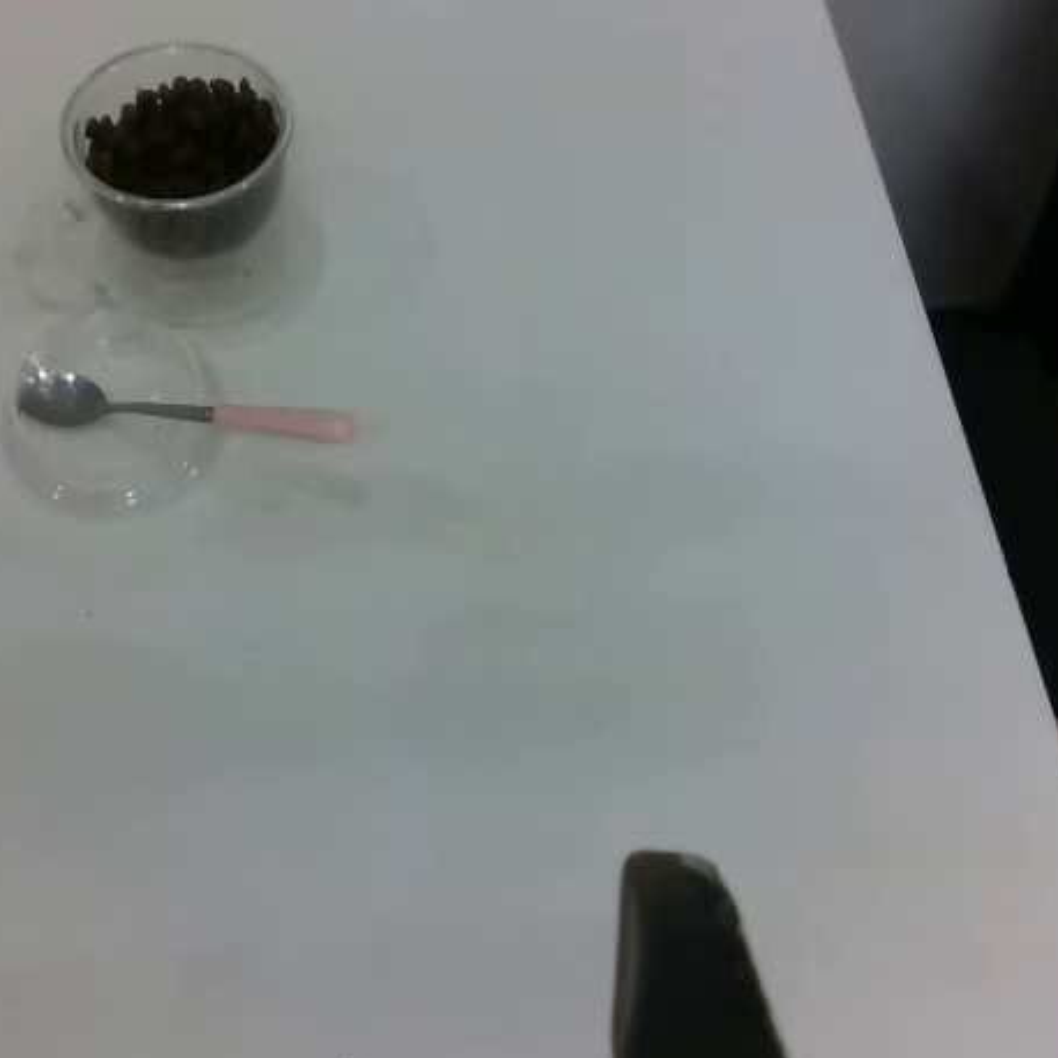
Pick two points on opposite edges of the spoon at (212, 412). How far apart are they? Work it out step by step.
Real size ~ 13.7 cm
Opposite edges: (19, 395), (353, 426)
Size in pixels = sqrt((353 - 19)**2 + (426 - 395)**2) = 335 px
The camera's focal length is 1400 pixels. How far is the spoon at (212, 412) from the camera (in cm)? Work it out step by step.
Distance from the camera = focal length * real size / size in pixels = 1400 * 13.7 / 335 = 57.3 cm
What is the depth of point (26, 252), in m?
0.611
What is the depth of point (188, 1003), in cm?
45.3
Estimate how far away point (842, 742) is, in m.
0.491
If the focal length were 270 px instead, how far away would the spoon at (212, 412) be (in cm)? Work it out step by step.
Distance from the camera = focal length * real size / size in pixels = 270 * 13.7 / 335 = 11.0 cm
